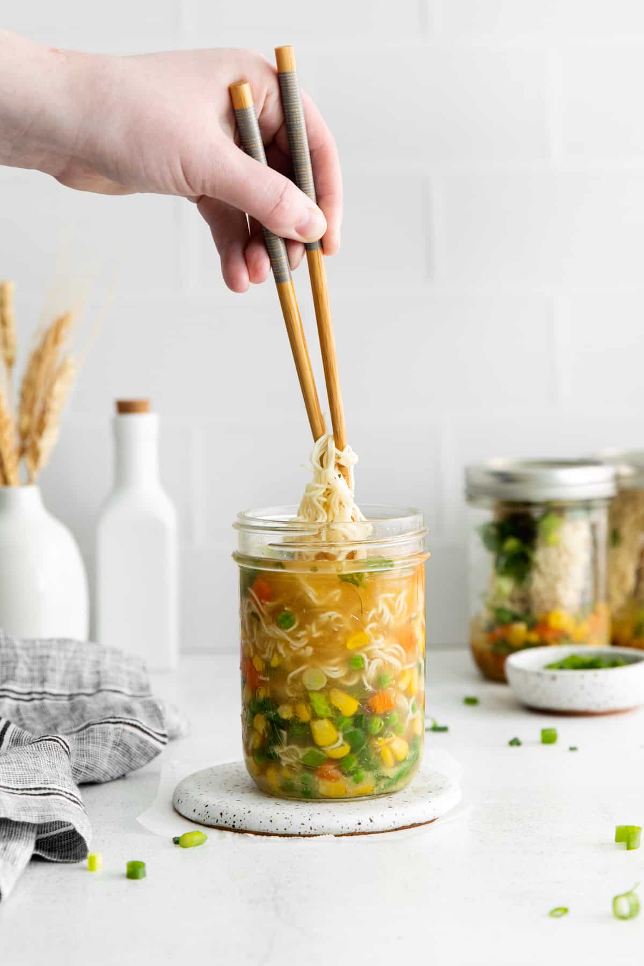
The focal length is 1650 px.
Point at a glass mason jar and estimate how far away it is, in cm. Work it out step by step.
Position in the image: (332, 651)
Edges: (329, 524), (332, 796)
Size in the image = √((332 - 329)² + (796 - 524)²) = 272 px
Actual size ≈ 11.8 cm
Depth = focal length × actual size / size in the image = 1650 × 11.8 / 272 = 71.6 cm
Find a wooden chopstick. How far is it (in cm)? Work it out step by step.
Position in the image: (313, 248)
Edges: (284, 48), (348, 477)
Size in the image = √((348 - 284)² + (477 - 48)²) = 434 px
Actual size ≈ 19.0 cm
Depth = focal length × actual size / size in the image = 1650 × 19.0 / 434 = 72.2 cm
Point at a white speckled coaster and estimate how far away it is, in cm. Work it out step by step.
Position in the image: (308, 817)
Edges: (173, 804), (456, 804)
Size in the image = 456 - 173 = 283 px
Actual size ≈ 12.4 cm
Depth = focal length × actual size / size in the image = 1650 × 12.4 / 283 = 72.3 cm
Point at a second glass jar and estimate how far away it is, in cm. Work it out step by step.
Position in the image: (536, 556)
Edges: (503, 680), (549, 460)
Size in the image = √((549 - 503)² + (680 - 460)²) = 225 px
Actual size ≈ 13.6 cm
Depth = focal length × actual size / size in the image = 1650 × 13.6 / 225 = 99.7 cm
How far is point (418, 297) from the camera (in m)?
1.126
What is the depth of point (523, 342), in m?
1.132
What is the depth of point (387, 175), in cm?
111.6
